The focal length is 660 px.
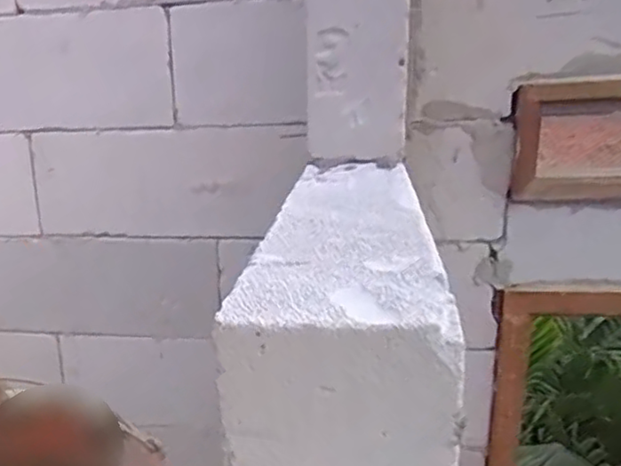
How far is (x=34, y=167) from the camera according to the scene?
1.189m

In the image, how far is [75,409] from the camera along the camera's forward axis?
53.9 cm

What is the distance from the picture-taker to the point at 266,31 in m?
1.095

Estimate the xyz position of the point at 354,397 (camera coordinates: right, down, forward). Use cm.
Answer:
(1.7, 6.5, 26.1)

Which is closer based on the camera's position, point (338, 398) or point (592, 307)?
point (338, 398)

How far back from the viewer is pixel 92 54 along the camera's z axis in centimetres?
114.9

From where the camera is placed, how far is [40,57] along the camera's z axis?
114.8 centimetres

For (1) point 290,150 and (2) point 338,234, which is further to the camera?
(1) point 290,150

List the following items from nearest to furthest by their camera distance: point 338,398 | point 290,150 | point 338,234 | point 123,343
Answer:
point 338,398 → point 338,234 → point 290,150 → point 123,343

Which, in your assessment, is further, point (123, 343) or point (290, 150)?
point (123, 343)

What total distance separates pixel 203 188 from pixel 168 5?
0.304 meters

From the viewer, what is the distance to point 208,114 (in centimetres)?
114.8

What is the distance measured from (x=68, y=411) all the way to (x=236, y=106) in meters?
0.703

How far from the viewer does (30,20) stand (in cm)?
113.4

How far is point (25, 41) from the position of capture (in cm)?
114.3

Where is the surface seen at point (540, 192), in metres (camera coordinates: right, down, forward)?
(0.347, -0.057, 1.091)

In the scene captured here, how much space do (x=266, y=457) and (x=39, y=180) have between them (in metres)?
1.061

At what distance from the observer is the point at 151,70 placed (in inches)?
45.10

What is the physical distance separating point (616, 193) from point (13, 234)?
1.031m

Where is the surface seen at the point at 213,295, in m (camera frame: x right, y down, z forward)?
(-0.176, 0.114, 1.184)

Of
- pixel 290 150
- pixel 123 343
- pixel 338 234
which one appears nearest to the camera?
pixel 338 234

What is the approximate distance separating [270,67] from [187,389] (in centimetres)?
61.0

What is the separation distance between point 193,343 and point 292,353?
1015mm
